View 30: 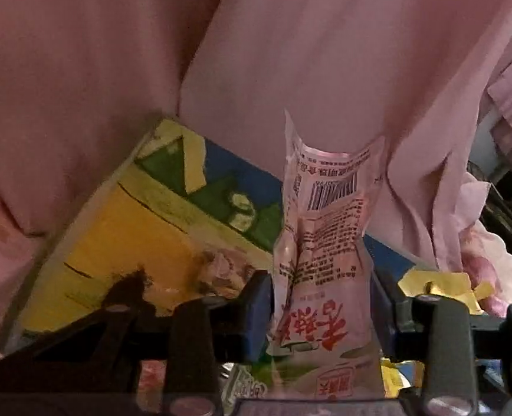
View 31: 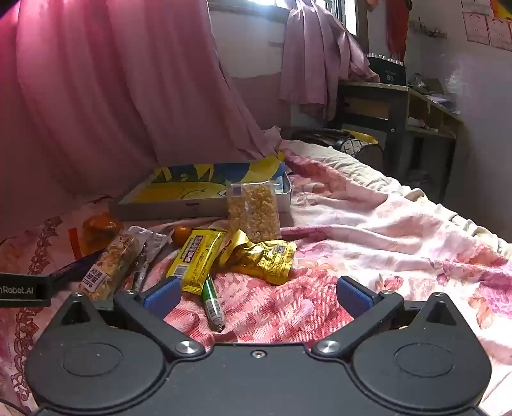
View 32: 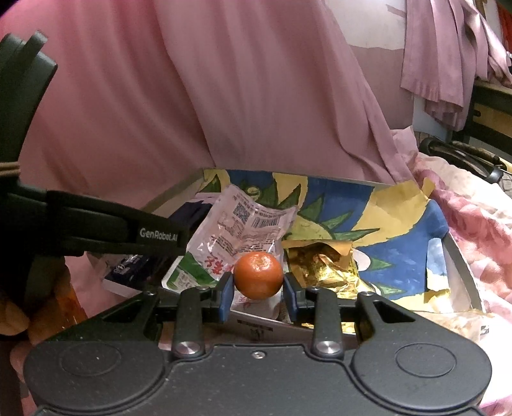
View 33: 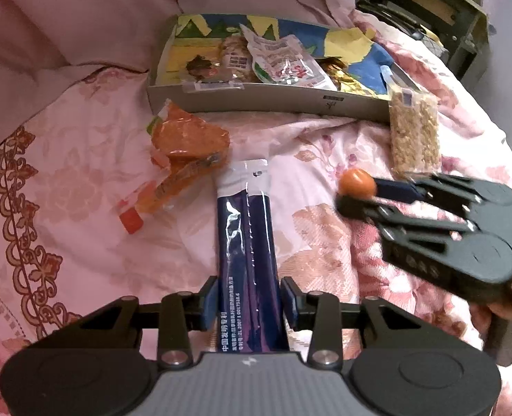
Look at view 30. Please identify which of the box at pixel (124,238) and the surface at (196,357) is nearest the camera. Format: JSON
{"value": "surface at (196,357)"}
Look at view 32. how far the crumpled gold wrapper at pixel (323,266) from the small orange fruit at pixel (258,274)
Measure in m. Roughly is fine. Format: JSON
{"value_m": 0.08}
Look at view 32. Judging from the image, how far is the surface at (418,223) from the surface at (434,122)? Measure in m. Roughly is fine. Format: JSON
{"value_m": 0.51}
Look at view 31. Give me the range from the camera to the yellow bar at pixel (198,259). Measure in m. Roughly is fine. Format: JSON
{"value_m": 0.29}
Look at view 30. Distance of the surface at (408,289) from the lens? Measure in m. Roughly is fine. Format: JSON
{"value_m": 0.40}
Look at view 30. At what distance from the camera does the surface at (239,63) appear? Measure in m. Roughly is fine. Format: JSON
{"value_m": 0.35}
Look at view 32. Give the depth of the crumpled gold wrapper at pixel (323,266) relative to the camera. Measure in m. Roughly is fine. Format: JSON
{"value_m": 0.18}
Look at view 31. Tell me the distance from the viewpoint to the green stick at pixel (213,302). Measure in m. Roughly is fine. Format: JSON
{"value_m": 0.25}
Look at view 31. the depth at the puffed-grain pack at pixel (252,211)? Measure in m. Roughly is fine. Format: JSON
{"value_m": 0.36}
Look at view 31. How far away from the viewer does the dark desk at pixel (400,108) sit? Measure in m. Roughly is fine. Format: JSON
{"value_m": 0.65}
